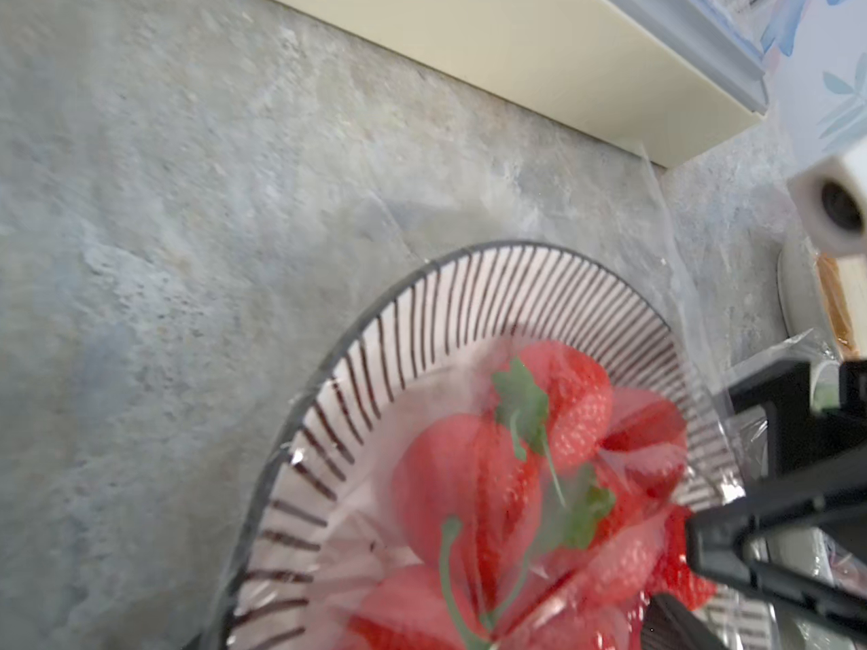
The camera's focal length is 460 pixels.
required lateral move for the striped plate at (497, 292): right
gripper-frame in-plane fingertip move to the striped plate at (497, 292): right by 13 millimeters / up by 37 millimeters
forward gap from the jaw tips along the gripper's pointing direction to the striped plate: 78 millimeters
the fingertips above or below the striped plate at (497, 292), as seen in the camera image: below
